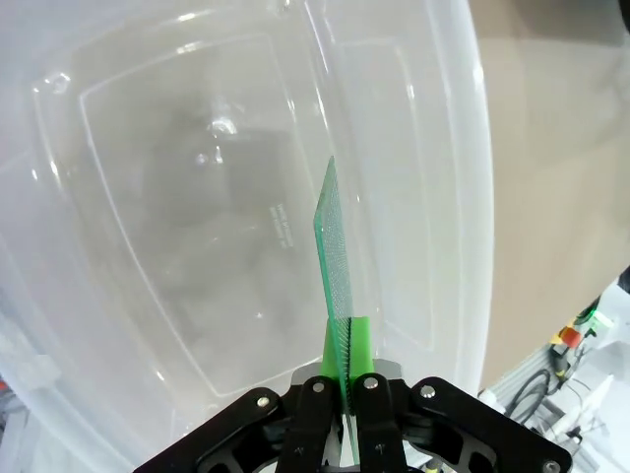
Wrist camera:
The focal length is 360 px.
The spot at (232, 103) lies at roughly 195 mm from the camera.
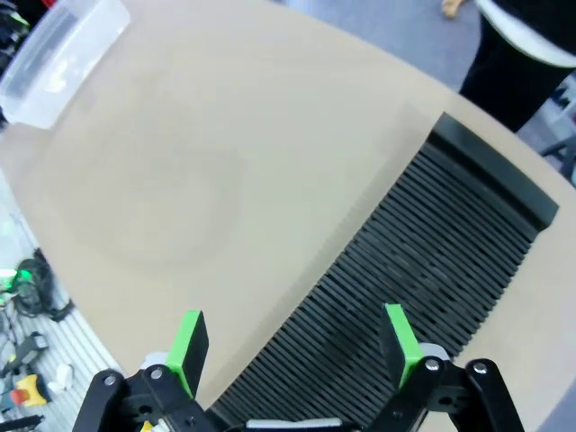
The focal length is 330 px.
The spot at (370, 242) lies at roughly 351 mm from the camera.
